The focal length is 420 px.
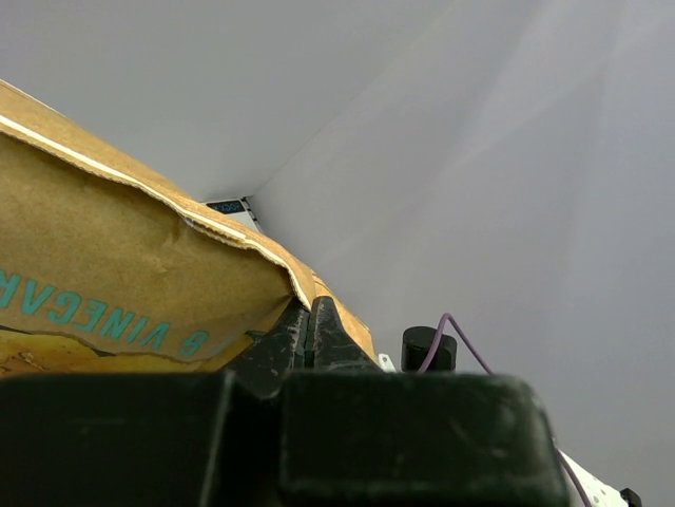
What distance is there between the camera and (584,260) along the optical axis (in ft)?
2.359

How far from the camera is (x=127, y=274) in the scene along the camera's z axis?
0.386ft

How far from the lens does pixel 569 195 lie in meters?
0.712

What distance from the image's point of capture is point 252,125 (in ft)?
2.467

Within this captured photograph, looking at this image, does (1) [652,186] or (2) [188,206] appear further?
(1) [652,186]

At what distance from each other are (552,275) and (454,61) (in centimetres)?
43.2

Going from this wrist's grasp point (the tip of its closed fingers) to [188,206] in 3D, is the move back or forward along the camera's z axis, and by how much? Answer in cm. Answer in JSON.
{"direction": "back", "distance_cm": 3.2}

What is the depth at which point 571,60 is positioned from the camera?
672 mm

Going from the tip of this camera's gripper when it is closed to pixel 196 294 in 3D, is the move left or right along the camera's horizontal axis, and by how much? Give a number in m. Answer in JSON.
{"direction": "left", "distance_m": 0.036}

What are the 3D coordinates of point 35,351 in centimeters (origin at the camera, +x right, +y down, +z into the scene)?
(-8.4, 2.7, 11.7)

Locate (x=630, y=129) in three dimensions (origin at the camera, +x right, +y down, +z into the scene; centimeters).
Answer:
(47.9, -20.4, 65.1)

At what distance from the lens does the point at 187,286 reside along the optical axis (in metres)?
0.127

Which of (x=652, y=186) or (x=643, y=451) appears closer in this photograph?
(x=652, y=186)

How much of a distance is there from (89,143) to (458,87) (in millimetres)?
775

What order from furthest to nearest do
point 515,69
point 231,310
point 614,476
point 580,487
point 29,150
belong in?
1. point 614,476
2. point 515,69
3. point 580,487
4. point 231,310
5. point 29,150

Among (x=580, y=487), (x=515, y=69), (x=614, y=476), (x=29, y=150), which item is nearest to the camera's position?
(x=29, y=150)

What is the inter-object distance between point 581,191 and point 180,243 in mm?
757

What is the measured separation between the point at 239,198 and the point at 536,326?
718mm

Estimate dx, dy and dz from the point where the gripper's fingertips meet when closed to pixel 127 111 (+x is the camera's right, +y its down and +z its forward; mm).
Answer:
(-264, -211, 396)

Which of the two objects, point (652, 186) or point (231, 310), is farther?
point (652, 186)

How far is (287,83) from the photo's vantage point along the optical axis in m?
0.696

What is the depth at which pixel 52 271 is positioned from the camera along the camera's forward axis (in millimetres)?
109

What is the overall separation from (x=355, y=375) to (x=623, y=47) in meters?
0.825

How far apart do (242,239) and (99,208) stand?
0.127 ft

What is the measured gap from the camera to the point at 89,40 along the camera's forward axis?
42.4 centimetres

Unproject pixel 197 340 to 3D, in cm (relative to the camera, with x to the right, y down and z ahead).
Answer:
(-4.4, 2.8, 13.7)

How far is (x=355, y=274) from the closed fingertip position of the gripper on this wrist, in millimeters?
810
